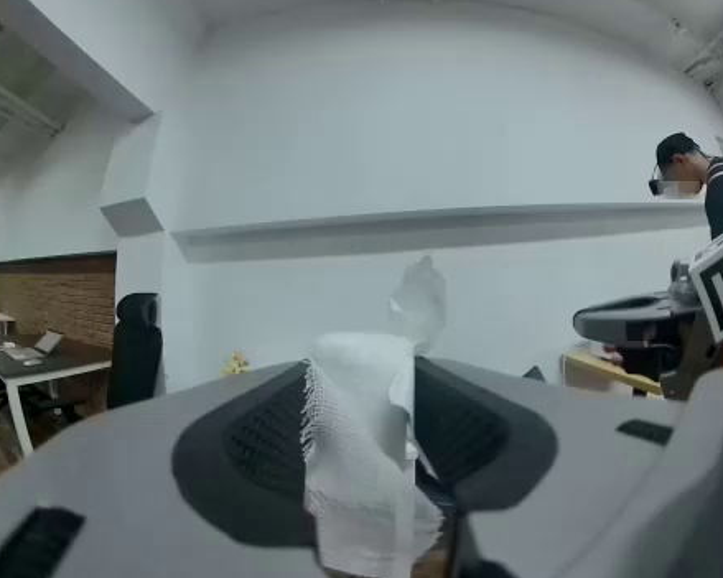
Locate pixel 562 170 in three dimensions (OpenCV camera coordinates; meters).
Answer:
(1.023, -0.549, 0.960)

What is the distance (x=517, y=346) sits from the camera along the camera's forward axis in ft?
3.783

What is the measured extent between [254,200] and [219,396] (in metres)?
1.137

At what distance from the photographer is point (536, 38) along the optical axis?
3.069 feet

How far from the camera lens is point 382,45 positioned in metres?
0.990

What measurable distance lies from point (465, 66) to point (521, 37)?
2.061 ft

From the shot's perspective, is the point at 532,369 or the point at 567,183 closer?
the point at 532,369

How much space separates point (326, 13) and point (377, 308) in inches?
74.14

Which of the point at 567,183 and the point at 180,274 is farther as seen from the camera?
the point at 180,274

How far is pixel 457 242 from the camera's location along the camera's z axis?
1.158 metres

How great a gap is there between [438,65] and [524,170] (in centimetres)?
74.1

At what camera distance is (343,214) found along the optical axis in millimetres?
1013

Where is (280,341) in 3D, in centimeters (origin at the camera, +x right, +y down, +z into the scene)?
(-39.1, 26.6, 119.7)

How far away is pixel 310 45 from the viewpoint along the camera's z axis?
101.1cm

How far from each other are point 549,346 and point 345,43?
2034mm

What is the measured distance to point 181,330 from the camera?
115.2 centimetres

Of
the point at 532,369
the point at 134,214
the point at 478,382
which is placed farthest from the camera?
the point at 134,214

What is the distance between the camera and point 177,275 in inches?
44.31

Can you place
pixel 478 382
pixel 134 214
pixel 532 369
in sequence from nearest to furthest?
1. pixel 478 382
2. pixel 532 369
3. pixel 134 214

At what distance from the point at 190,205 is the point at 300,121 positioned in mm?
705

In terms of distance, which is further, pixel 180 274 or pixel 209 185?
pixel 180 274

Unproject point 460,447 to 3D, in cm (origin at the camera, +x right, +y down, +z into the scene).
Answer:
(3.6, 5.9, 8.3)

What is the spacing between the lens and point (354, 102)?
3.293 feet
